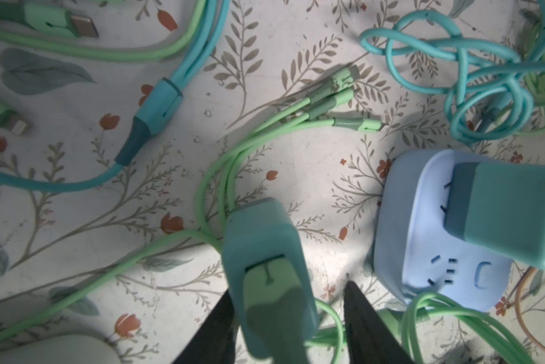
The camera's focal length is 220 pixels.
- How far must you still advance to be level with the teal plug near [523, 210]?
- 13 millimetres.
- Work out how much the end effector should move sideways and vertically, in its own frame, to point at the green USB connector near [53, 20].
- Left: 97 millimetres, then up: 100 millimetres.
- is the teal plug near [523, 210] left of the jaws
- No.
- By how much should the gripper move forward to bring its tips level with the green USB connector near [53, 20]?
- 45 millimetres.
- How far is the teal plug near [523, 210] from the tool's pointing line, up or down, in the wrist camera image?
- Up: 33 millimetres.
